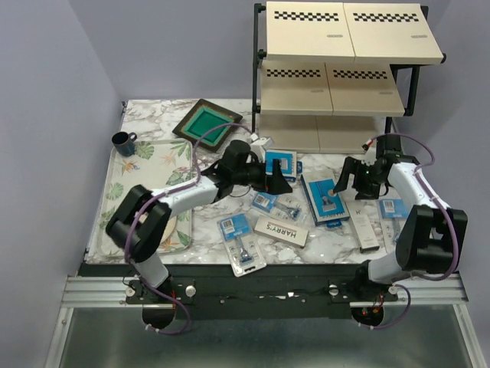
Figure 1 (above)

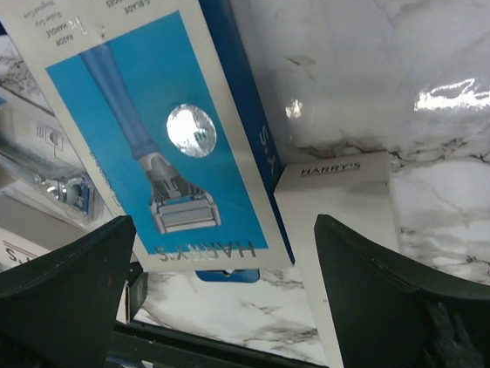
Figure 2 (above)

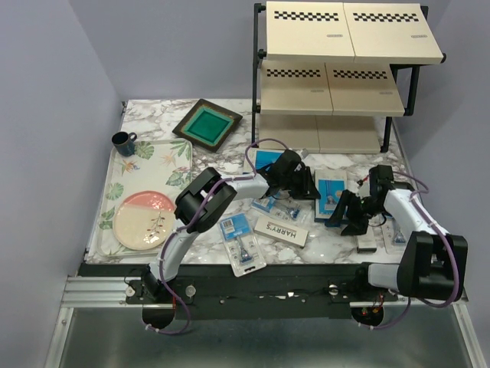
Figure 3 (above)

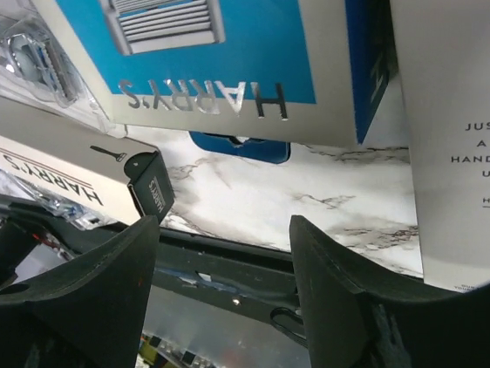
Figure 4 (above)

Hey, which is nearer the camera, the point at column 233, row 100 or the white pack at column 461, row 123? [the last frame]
The white pack at column 461, row 123 is closer.
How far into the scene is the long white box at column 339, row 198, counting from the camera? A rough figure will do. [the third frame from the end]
That's 168 mm.
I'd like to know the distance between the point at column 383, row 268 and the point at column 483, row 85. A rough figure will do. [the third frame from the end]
Best guess: 117 mm.
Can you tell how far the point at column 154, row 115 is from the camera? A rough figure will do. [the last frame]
The camera is 133 mm from the point at column 154, row 115.
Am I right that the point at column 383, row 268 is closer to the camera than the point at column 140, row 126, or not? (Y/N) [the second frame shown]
Y
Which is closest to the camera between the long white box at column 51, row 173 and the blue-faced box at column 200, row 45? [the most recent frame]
That's the blue-faced box.
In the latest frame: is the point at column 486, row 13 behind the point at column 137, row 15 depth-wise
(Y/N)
N
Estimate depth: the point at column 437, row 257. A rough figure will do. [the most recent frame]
127 mm from the camera.
